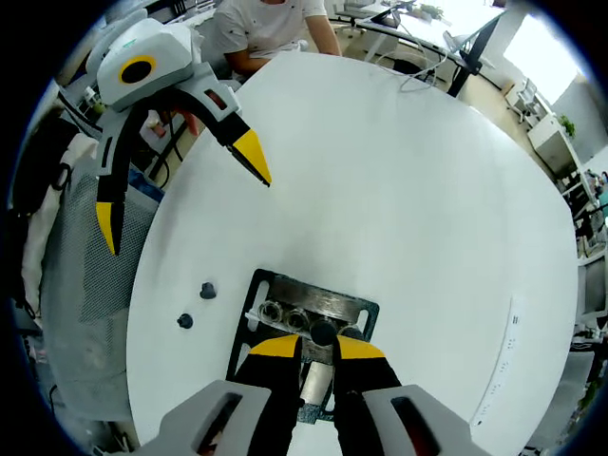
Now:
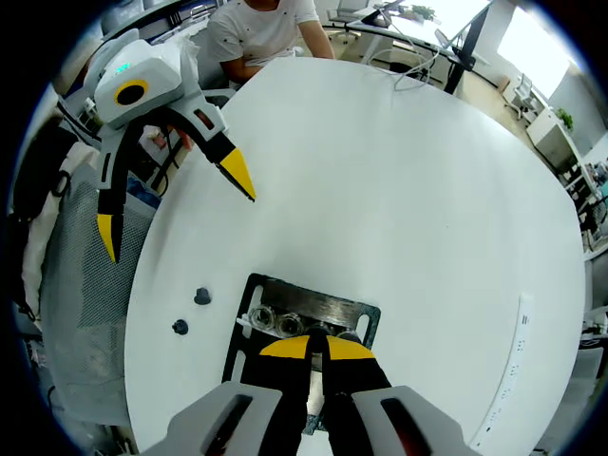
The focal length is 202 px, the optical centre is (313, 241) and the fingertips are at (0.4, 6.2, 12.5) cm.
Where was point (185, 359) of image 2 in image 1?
[189, 353]
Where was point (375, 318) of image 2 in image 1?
[374, 313]
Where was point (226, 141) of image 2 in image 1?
[240, 121]
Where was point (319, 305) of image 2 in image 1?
[324, 301]
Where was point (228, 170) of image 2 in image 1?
[242, 152]
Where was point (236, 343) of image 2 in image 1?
[241, 337]
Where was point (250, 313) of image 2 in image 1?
[256, 308]
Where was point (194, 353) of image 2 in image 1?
[198, 348]
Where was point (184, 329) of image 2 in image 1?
[189, 323]
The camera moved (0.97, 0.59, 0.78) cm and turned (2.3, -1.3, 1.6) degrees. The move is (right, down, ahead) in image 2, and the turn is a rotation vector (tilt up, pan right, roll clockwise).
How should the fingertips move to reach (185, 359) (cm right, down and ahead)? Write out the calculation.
Match in image 1: (189, 353)
Lens distortion: too large to triangulate
Depth by eye ≈ 17.5 cm
Right of the camera ≈ -15.3 cm
Down from the camera ≈ 14.2 cm
From the fingertips = (right, down, depth) - fingertips = (-15.3, 14.2, 17.5) - (0.4, 6.2, 12.5) = (-15.7, 8.0, 5.0) cm
If I closed now, would that point be between the fingertips? no
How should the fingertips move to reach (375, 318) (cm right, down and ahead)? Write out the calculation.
Match in image 1: (374, 313)
Lens distortion: small
With the camera's turn undone = (374, 313) rotated by (-2.3, 1.3, -1.6) degrees = (382, 321)
Disparity in x = 382 - 375 = 7 px, too small to triangulate
Depth by eye ≈ 18.2 cm
Right of the camera ≈ 6.1 cm
Down from the camera ≈ 7.6 cm
From the fingertips = (right, down, depth) - fingertips = (6.1, 7.6, 18.2) - (0.4, 6.2, 12.5) = (5.7, 1.4, 5.7) cm
If I closed now, would that point be between the fingertips? no
